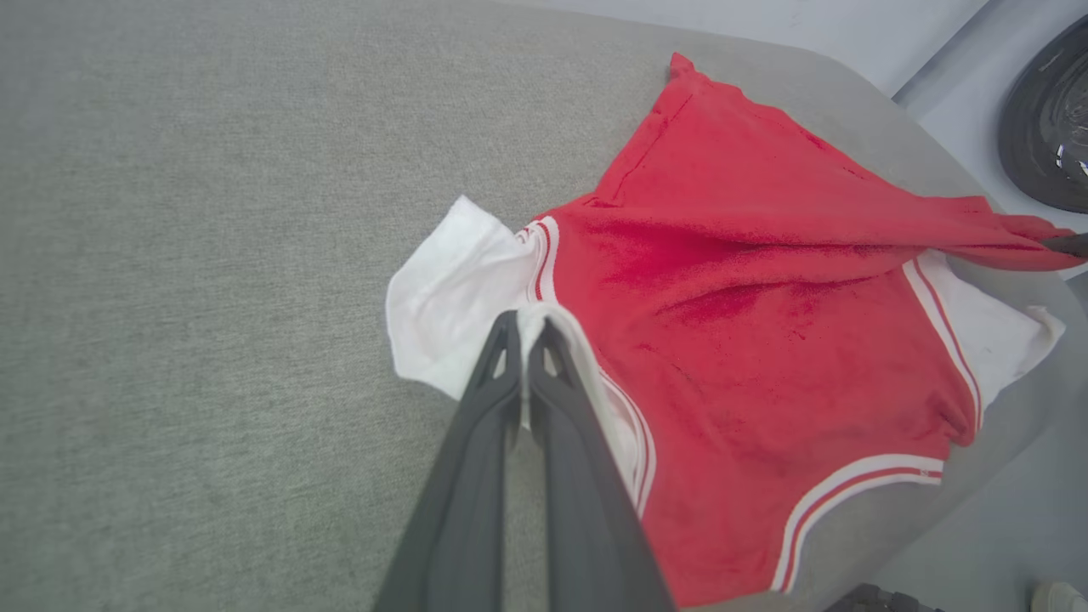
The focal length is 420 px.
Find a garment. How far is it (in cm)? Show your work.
Position in the image: (806, 358)
Edge pixels: (596, 189), (941, 473)
Size in pixels = √((941 − 596)² + (473 − 189)²) = 447 px
Real size ≈ 26.5 cm
Depth = focal length × real size ÷ size in pixels = 420 × 26.5 ÷ 447 = 24.9 cm
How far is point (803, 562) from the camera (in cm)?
18.7
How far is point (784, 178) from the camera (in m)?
0.32
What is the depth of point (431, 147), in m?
0.24
